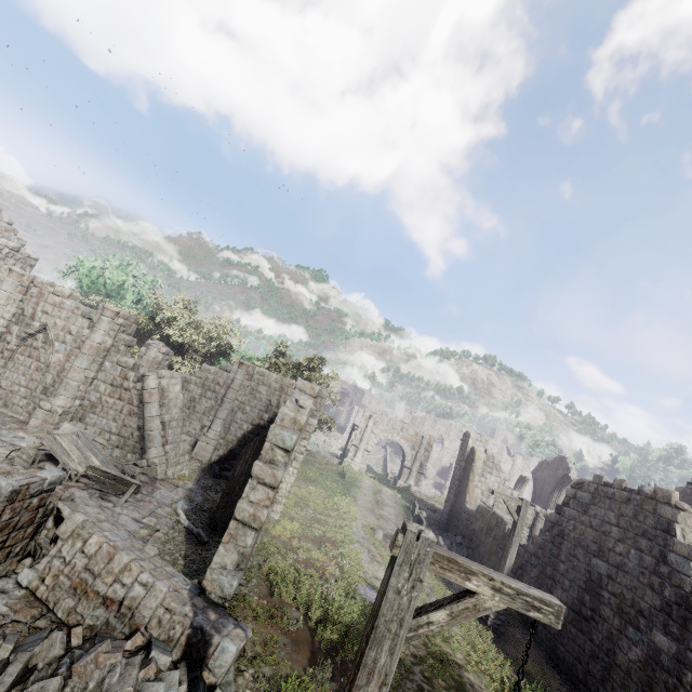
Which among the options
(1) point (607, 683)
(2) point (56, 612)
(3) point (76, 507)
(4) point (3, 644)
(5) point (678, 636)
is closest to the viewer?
(4) point (3, 644)

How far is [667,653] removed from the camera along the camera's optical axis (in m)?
9.19

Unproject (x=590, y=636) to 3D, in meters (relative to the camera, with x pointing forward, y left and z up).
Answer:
(11.42, -8.08, -9.58)

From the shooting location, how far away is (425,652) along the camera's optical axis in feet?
31.9

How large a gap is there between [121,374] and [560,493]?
33.8m

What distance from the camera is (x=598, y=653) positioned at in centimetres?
1098

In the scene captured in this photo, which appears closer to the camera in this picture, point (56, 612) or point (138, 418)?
point (56, 612)

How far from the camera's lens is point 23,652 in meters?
5.25

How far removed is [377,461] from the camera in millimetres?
45594

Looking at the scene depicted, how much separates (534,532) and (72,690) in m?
21.9

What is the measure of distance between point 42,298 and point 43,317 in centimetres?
89

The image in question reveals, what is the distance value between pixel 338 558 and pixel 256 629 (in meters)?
6.01

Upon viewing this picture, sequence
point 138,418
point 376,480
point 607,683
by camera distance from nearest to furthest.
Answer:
point 607,683 → point 138,418 → point 376,480

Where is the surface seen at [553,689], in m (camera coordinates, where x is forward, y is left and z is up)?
(10.59, -6.34, -10.51)

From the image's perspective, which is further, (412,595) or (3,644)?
(3,644)

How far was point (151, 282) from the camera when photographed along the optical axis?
35094mm

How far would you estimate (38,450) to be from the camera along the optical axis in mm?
12344

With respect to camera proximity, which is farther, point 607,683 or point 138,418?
point 138,418

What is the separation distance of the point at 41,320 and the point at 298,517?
592 inches

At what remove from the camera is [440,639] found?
10.5 metres

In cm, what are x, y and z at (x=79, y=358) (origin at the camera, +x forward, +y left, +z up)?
(1529, 1178, -55)

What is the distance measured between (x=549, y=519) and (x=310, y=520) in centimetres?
1069

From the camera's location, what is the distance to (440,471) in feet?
210
